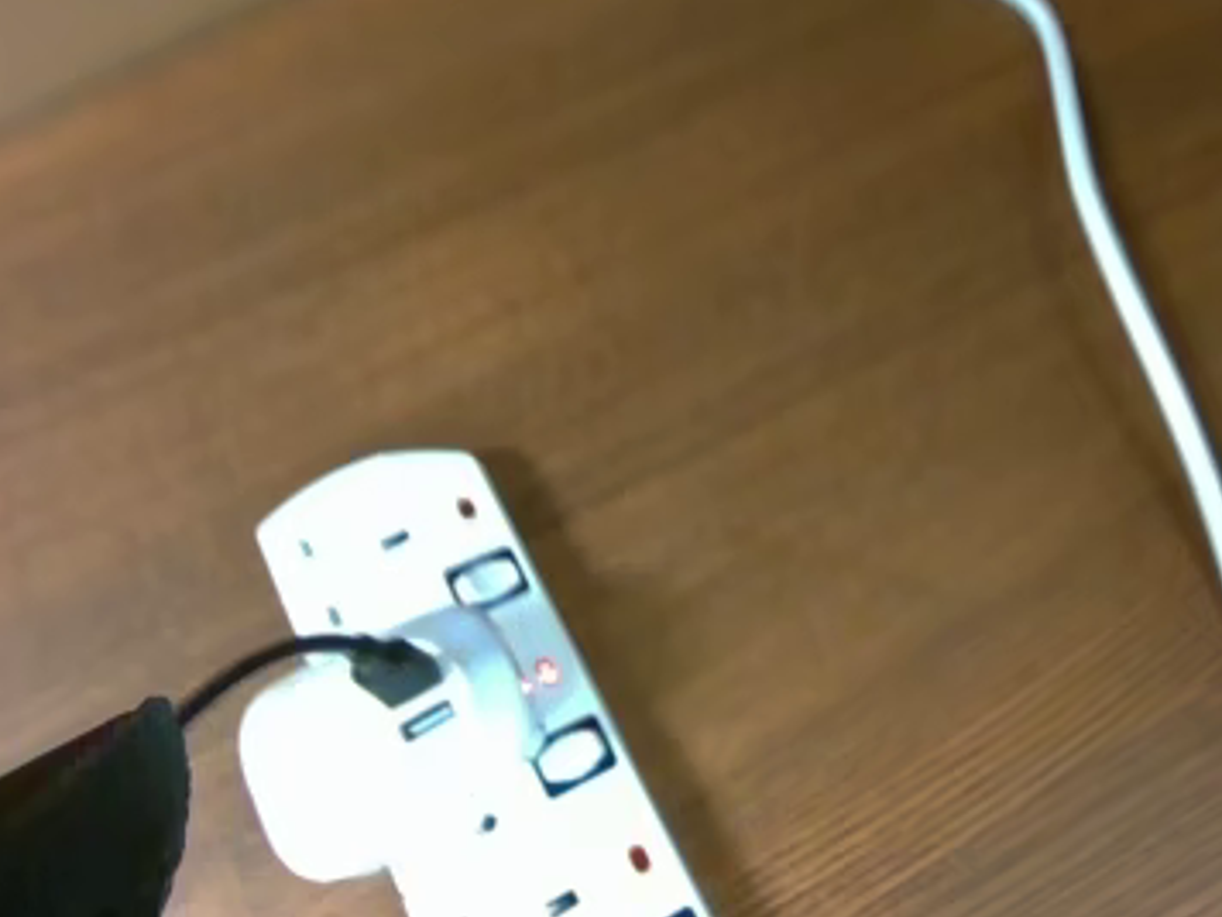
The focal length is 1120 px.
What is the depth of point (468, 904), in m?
0.279
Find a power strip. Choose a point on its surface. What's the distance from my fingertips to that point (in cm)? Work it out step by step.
Where the fingertips would meet: pixel (721, 774), depth ≈ 9.5 cm
Power strip: pixel (471, 784), depth ≈ 26.5 cm
Forward = object depth - fingertip depth = 26.5 - 9.5 = 17.0 cm
Right of the fingertips ≈ -6.0 cm
Down from the fingertips ≈ 6.5 cm
Total distance = √(forward² + right² + down²) = √(17.0² + (-6.0)² + 6.5²) = 19.2 cm
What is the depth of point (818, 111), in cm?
40.0
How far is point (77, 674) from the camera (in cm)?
33.0
